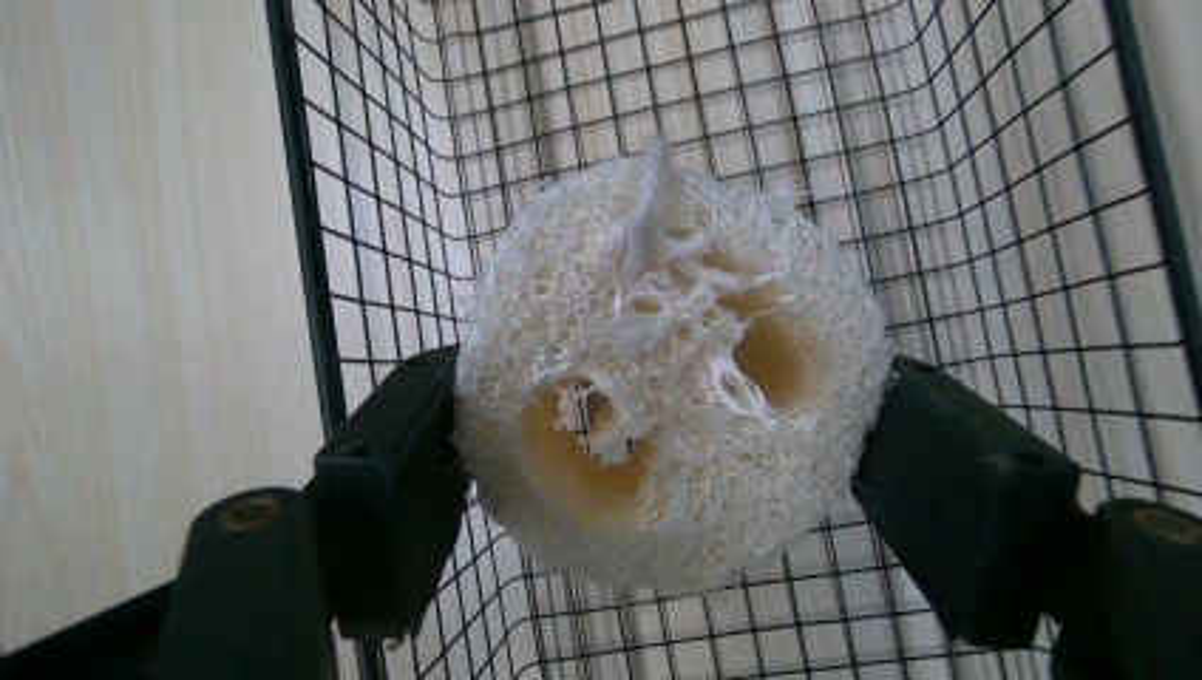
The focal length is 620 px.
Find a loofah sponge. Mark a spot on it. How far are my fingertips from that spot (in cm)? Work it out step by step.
Where the fingertips would meet: at (648, 375), depth ≈ 11.2 cm
Loofah sponge: at (673, 355), depth ≈ 7.8 cm
Ahead = object depth - fingertip depth = 7.8 - 11.2 = -3.4 cm
Right of the fingertips ≈ 0.0 cm
Down from the fingertips ≈ -0.5 cm
Total distance = sqrt(ahead^2 + right^2 + down^2) = sqrt((-3.4)^2 + 0.0^2 + (-0.5)^2) = 3.4 cm
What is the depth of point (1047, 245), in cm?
16.9
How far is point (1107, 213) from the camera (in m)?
0.169
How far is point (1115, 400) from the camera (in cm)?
16.7
